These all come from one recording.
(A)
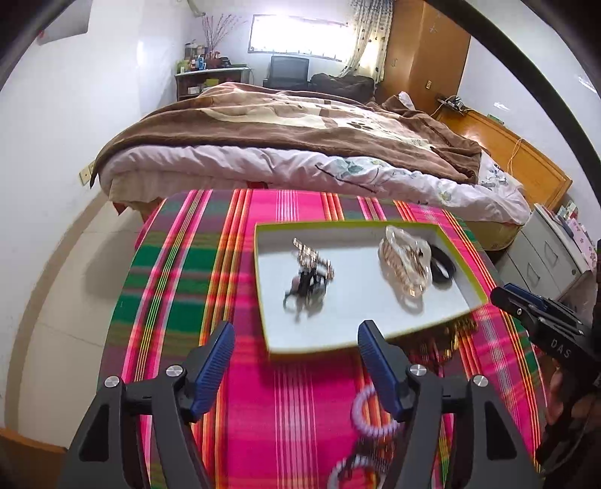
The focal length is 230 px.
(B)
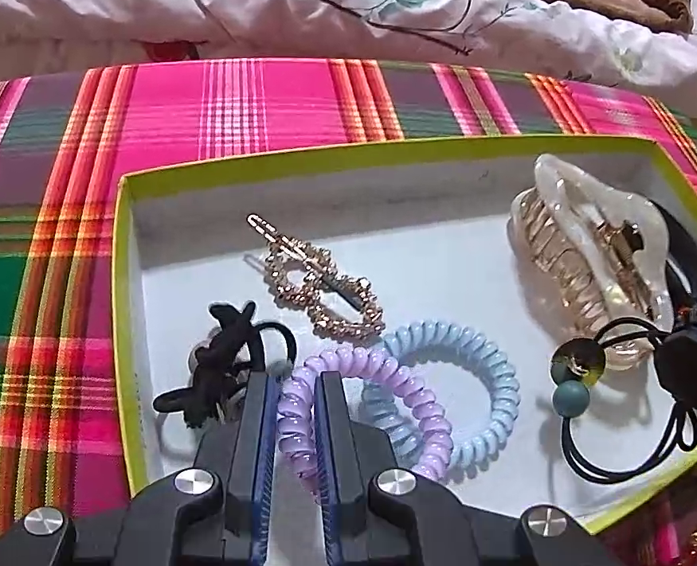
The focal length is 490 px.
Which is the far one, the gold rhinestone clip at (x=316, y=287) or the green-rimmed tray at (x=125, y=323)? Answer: the gold rhinestone clip
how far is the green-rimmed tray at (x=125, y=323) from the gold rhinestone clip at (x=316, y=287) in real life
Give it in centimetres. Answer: 7.0 centimetres
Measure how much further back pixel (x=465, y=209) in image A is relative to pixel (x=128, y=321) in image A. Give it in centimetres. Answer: 49.1 centimetres
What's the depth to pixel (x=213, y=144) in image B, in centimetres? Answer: 21.8 centimetres
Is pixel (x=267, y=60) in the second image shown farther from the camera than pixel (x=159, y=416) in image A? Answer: yes
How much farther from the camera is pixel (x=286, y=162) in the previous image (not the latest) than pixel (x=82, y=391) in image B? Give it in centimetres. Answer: 44.0 centimetres
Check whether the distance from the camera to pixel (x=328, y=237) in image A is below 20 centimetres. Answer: no
